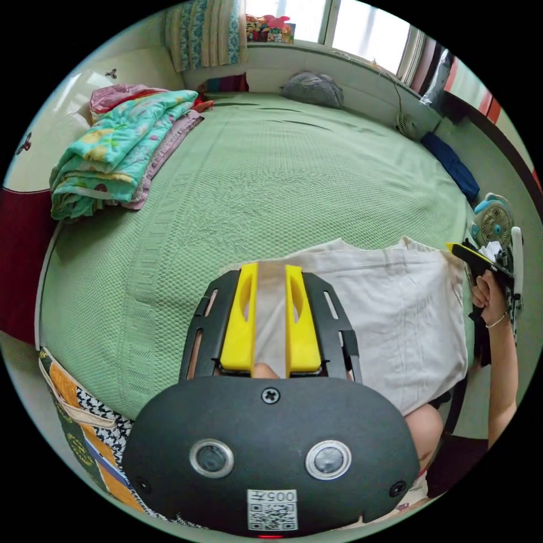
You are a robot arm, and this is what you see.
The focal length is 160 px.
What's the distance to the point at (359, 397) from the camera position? 4.4 cm
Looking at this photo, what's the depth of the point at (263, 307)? 19.9 cm
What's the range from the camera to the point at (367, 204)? 28.6 cm
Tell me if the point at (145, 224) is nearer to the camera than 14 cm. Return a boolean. false
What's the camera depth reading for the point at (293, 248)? 23.3 cm
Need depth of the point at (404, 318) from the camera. 22.0 cm
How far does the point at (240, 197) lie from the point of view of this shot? 27.2 cm
